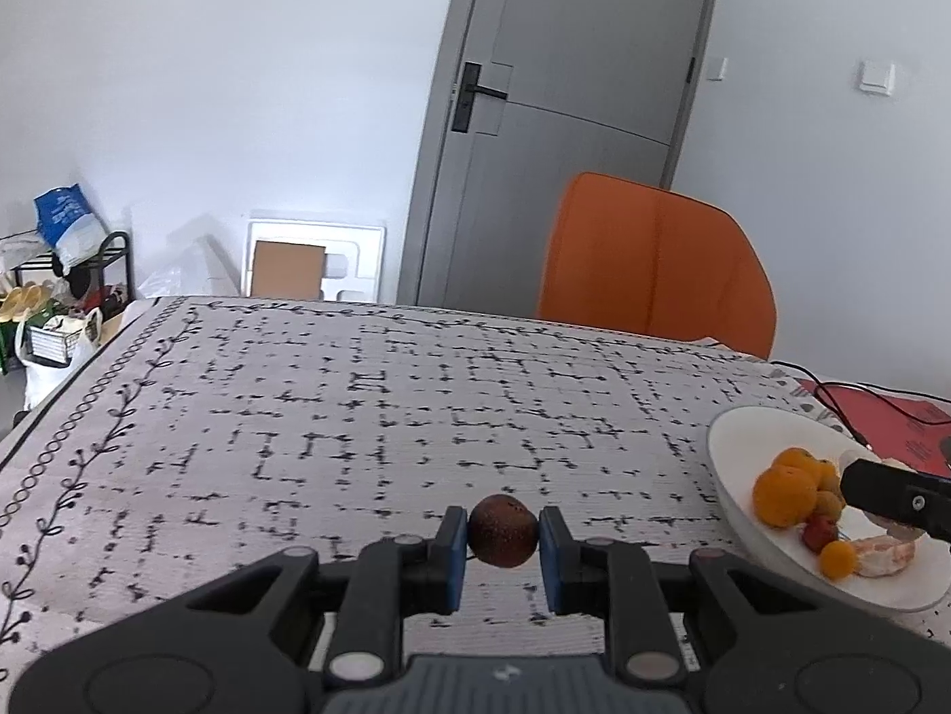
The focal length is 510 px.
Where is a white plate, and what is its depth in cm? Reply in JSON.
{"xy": [746, 439], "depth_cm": 32.2}
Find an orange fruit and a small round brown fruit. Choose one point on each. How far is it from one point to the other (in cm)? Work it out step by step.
Orange fruit: at (783, 495), depth ≈ 26.5 cm
Small round brown fruit: at (501, 522), depth ≈ 13.4 cm
Offset in the image plane ≈ 16.8 cm
Depth offset = 26.5 − 13.4 = 13.1 cm
Distance = √(offset in the image plane² + depth offset²) = √(16.8² + 13.1²) = 21.3 cm
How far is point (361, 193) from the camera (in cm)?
145.9
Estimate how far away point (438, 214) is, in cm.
153.4
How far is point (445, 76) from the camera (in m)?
1.305
